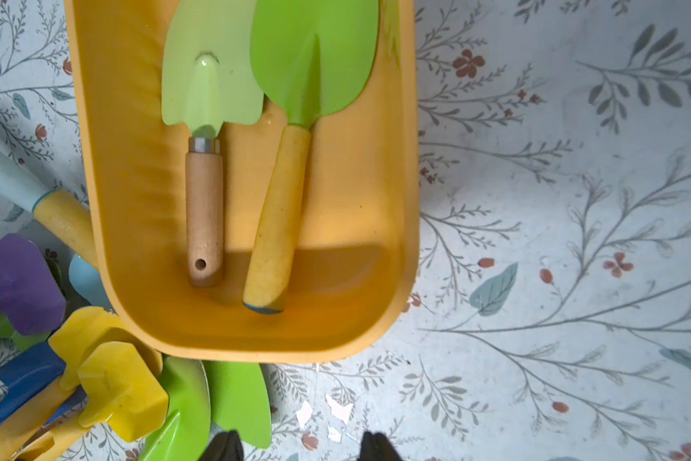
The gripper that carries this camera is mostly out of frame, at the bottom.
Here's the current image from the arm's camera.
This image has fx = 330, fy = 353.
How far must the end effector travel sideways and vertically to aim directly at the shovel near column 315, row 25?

Just 0.6 centimeters to the right and 11.6 centimeters up.

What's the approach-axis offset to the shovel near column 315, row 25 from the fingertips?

Approximately 16.3 centimeters.

